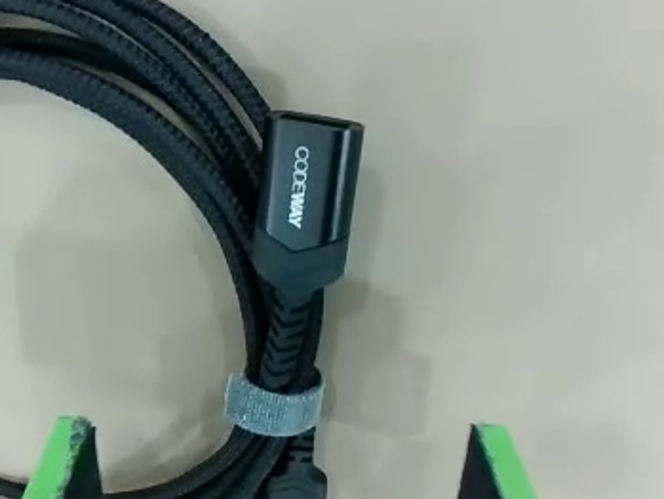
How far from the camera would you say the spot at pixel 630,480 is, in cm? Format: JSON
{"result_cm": 18.4}
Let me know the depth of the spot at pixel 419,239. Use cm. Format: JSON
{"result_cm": 15.2}
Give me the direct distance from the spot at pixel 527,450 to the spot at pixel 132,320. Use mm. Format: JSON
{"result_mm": 107}
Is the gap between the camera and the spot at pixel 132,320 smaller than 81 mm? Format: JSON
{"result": false}
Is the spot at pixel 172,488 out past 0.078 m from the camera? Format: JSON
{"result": true}
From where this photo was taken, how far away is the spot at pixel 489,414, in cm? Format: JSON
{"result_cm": 16.9}
